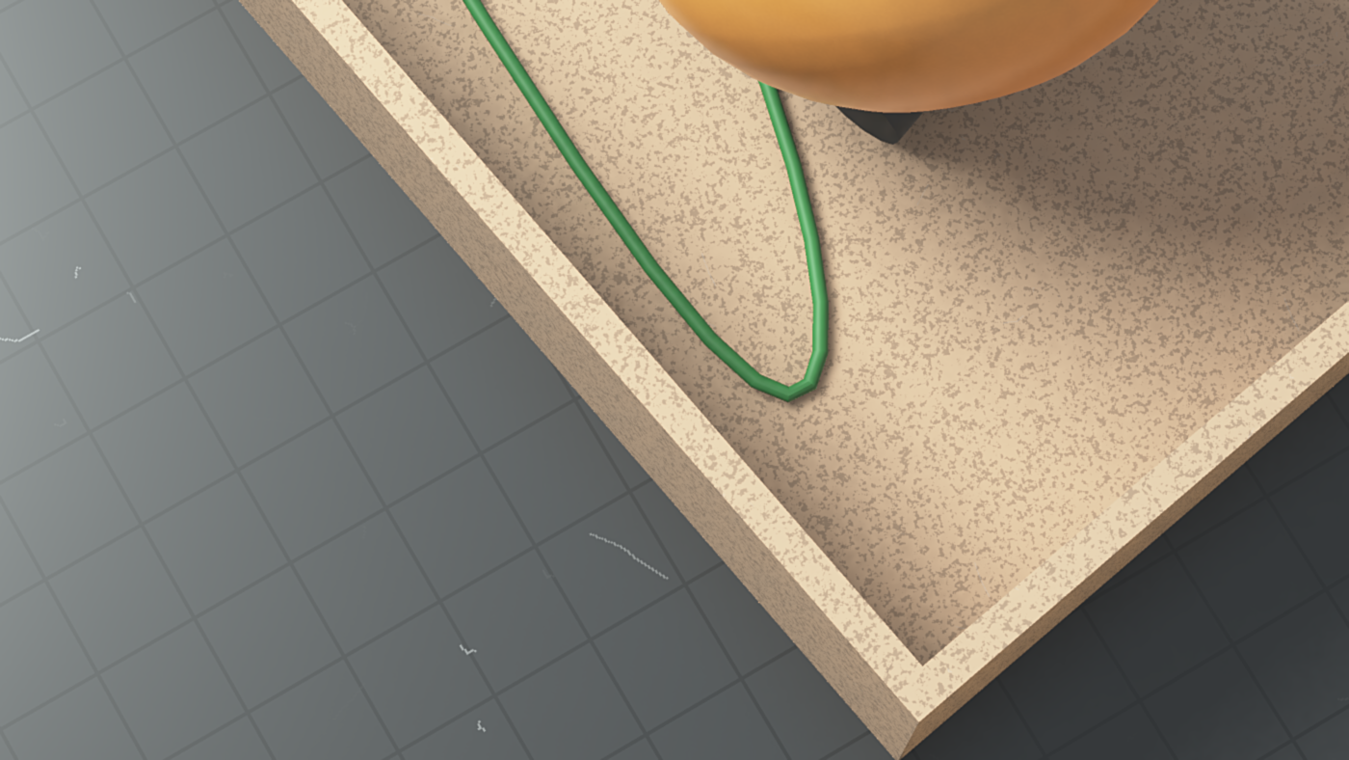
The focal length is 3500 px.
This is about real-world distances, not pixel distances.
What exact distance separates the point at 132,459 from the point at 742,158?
16.3 cm

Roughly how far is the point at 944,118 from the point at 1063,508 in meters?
0.100

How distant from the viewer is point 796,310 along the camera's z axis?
838mm

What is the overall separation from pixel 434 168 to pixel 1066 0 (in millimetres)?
147

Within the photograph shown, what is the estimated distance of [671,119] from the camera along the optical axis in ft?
2.782

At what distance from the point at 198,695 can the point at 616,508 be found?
4.22 inches

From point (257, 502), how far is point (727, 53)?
0.544 ft

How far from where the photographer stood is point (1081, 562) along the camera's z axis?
0.751 meters

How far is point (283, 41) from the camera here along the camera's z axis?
0.841 m

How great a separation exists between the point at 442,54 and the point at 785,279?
3.95 inches

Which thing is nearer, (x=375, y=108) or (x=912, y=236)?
(x=375, y=108)

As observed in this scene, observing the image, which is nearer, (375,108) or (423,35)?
(375,108)

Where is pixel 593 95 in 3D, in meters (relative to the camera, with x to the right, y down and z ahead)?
(-0.020, -0.069, 0.849)

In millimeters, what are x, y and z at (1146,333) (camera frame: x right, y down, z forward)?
(113, -11, 836)

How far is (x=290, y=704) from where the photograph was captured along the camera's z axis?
0.820 metres

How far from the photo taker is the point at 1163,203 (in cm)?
84.3

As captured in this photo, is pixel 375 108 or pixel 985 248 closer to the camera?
pixel 375 108

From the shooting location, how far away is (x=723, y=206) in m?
0.843

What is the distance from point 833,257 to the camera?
0.840 m

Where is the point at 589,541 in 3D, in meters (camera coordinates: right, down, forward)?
(-0.020, 0.038, 0.828)

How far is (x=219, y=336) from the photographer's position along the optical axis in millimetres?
839
